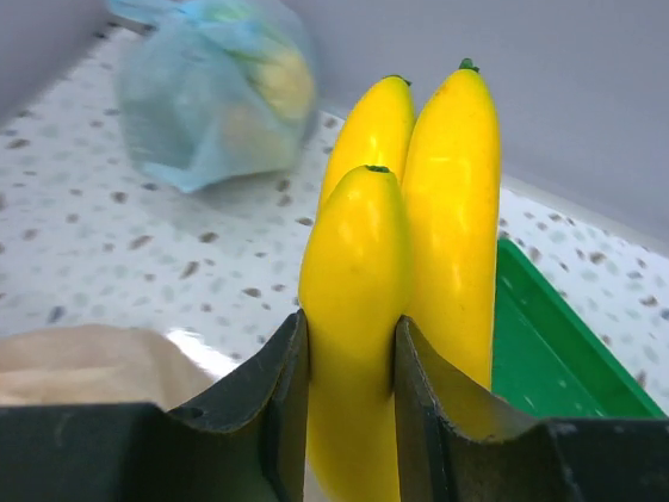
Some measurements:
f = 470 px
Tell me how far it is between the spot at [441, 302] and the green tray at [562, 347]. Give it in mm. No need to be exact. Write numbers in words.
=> Three hundred ninety millimetres.
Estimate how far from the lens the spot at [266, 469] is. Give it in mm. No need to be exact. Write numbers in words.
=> Sixty-three millimetres.
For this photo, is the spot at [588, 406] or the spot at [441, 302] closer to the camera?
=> The spot at [441, 302].
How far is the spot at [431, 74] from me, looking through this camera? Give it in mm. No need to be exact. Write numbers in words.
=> Five hundred forty-nine millimetres.
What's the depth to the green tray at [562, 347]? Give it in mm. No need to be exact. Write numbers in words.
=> Four hundred sixty-five millimetres.
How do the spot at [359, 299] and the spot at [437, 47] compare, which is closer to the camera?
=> The spot at [359, 299].
